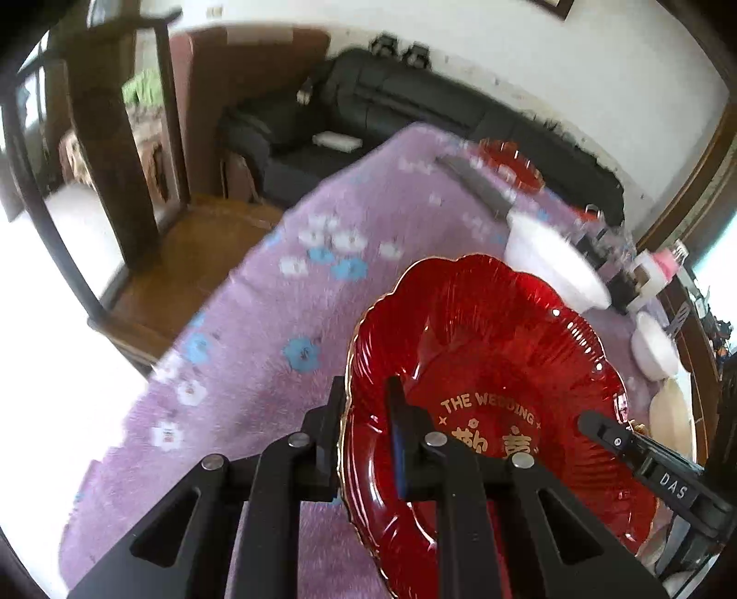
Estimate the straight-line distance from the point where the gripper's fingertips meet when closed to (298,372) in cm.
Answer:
4.8

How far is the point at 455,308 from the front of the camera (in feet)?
0.539

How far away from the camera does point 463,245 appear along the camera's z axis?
28.5cm

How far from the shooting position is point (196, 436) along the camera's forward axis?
0.393 feet

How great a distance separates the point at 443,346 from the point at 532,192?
508mm

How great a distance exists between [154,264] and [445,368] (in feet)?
1.975

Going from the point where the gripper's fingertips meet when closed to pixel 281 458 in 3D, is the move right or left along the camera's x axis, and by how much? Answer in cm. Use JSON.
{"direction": "left", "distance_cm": 2.3}

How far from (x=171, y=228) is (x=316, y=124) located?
3.009ft

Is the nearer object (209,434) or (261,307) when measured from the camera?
(209,434)

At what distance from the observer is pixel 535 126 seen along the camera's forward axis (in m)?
1.041

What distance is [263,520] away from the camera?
0.145 feet

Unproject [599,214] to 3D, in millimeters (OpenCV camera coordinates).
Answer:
(1215, -499, 1051)

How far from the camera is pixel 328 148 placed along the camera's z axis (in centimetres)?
107.3

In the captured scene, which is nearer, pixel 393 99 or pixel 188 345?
pixel 188 345

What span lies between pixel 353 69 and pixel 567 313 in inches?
59.58

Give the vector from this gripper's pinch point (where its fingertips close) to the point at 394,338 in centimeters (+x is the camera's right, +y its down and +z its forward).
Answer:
(1.3, -2.1, 0.7)

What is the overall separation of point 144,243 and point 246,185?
2.451ft

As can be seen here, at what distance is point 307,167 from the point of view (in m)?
0.954

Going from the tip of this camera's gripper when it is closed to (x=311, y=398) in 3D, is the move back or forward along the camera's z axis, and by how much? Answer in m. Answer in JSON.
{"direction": "forward", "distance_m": 0.021}

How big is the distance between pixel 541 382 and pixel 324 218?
0.220 m

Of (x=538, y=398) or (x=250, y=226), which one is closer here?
(x=538, y=398)

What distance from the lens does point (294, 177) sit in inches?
37.94

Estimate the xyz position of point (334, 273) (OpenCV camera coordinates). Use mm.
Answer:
(-24, -27, 205)

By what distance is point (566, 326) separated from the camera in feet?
0.526

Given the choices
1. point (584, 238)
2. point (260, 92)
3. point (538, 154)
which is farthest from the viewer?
point (538, 154)

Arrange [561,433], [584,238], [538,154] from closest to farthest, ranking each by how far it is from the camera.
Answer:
[561,433] < [584,238] < [538,154]

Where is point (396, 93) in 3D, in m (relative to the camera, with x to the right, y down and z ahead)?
(0.140, -1.061, 1.088)
